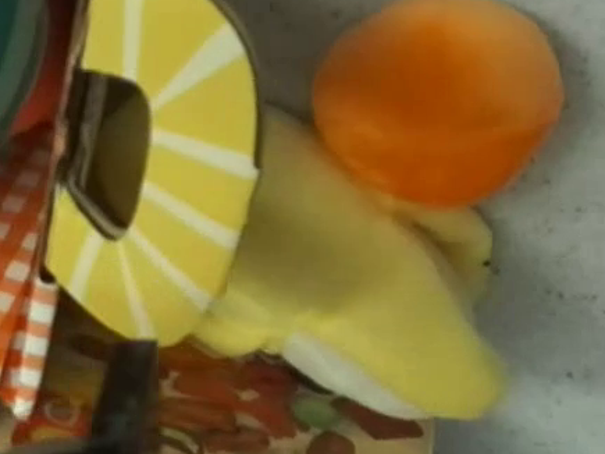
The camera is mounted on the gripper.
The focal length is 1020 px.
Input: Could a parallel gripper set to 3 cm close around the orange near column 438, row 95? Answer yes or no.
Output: No.
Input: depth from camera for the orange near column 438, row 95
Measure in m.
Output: Roughly 0.240 m.
